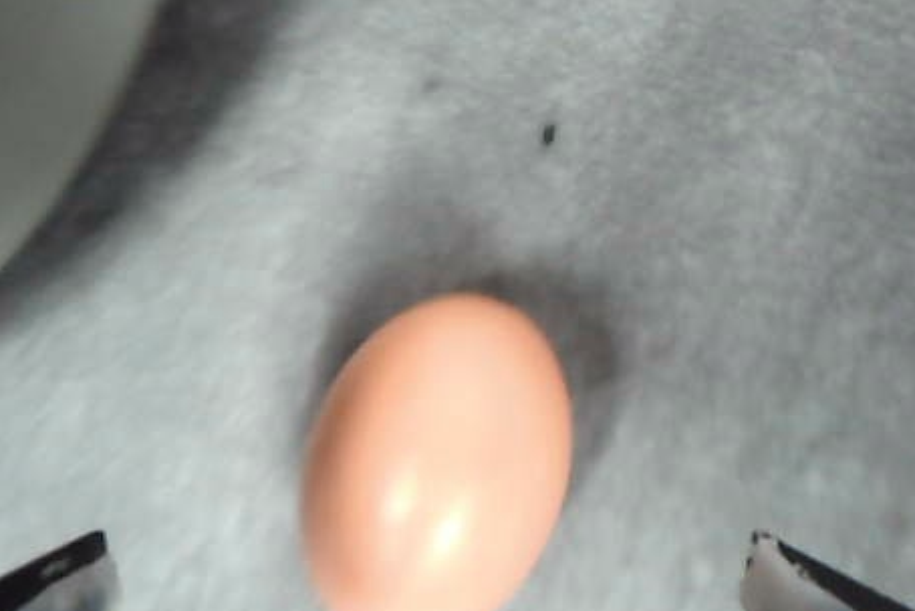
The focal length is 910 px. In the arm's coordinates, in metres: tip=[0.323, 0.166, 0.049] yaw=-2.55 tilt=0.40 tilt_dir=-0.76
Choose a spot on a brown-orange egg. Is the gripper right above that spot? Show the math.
Brown-orange egg: pixel (438, 470)
Where the gripper would land: (435, 548)
Error right in the image ≈ 0.001 m
Error up in the image ≈ 0.012 m
Image right, in the arm's axes = (cos(yaw), sin(yaw)) = (cos(-2.55), sin(-2.55)) = (-0.830, -0.558)
Image up, in the arm's axes = (-sin(yaw), cos(yaw)) = (0.558, -0.830)
Move = error right × image right + error up × image up = 0.001 × (-0.830, -0.558) + 0.012 × (0.558, -0.830) = (0.006, -0.011) m
New position = tip + move = (0.323, 0.166) + (0.006, -0.011) = (0.329, 0.155) m
Distance to move = √(0.006² + (-0.011)²) = 0.013 m
Lined up (within 0.02 m)? 0.013 < 0.02, so yes
